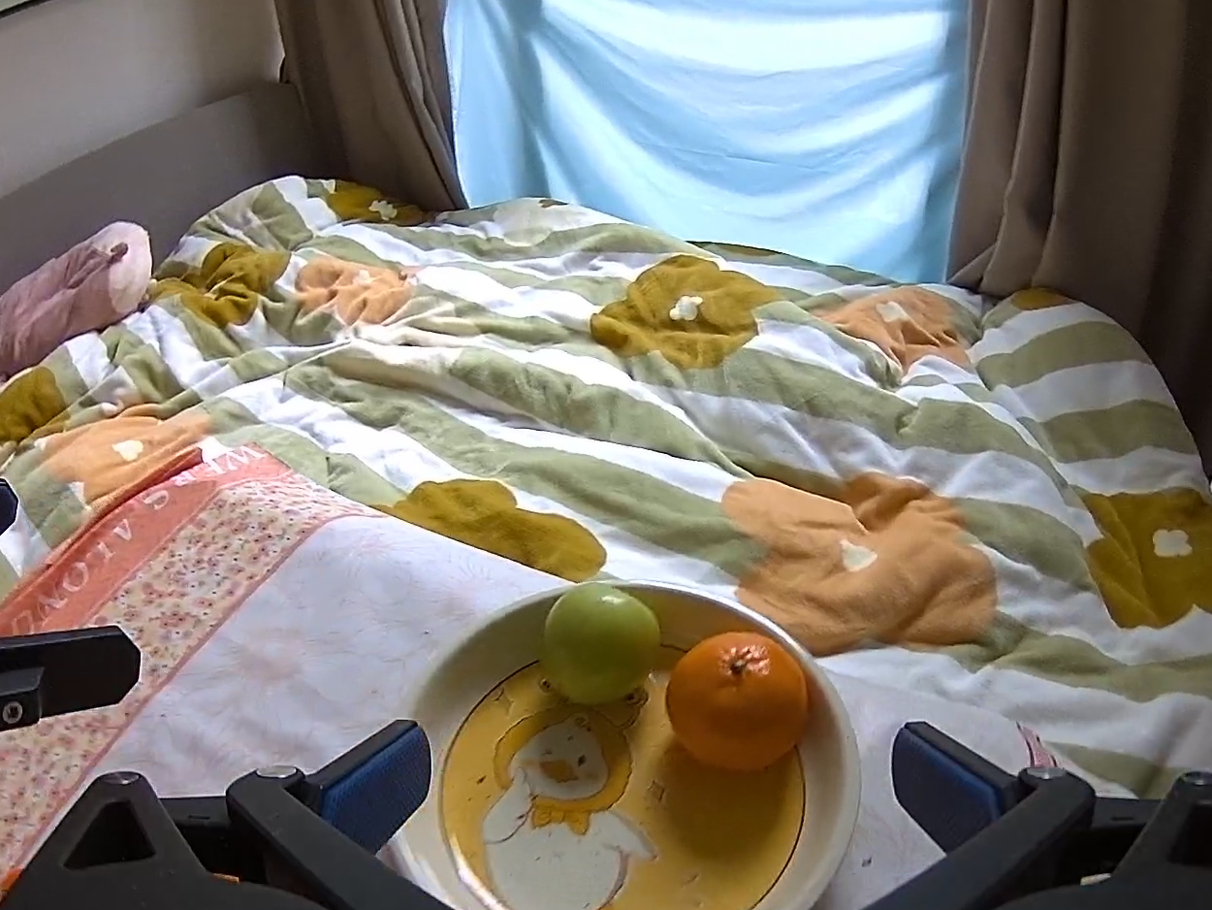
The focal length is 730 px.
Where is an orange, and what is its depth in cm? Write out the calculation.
Pixel: (736, 702)
Opposite edges: (669, 719), (807, 685)
Apparent size = √((807 − 669)² + (719 − 685)²) = 142 px
Real size ≈ 6.0 cm
Depth = focal length × real size ÷ apparent size = 730 × 6.0 ÷ 142 = 30.8 cm
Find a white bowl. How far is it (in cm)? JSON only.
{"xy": [833, 736], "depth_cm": 29.7}
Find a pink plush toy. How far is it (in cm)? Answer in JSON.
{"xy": [64, 300], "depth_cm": 85.3}
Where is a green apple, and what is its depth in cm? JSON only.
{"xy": [602, 641], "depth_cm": 31.7}
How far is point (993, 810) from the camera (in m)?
0.09
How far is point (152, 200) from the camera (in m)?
1.08
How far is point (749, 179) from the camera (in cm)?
133.5
